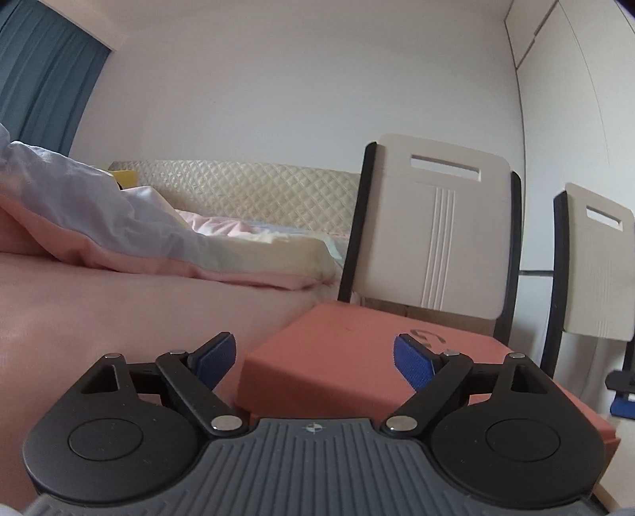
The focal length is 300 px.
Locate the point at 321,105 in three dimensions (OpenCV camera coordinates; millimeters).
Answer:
(37, -842, 1405)

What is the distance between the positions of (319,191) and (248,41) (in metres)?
1.250

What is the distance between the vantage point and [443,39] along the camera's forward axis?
1.282 m

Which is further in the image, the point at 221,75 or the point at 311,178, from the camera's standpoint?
the point at 221,75

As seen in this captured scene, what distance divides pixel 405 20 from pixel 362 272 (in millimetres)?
1827

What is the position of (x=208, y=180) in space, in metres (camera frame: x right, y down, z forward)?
(-0.542, -0.439, 1.412)

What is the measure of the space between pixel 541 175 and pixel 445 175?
0.987 meters

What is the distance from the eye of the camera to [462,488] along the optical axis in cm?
3.8

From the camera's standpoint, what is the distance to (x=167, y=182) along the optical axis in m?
1.463

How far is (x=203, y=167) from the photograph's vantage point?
1436mm

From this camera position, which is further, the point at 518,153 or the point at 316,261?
the point at 518,153

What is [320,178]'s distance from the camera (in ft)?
4.301

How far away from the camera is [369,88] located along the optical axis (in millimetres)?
1364

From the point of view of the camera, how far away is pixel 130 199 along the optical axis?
1.091ft

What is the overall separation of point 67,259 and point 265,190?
1159mm

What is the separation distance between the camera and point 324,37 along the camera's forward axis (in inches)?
55.84

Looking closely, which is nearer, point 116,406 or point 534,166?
point 116,406
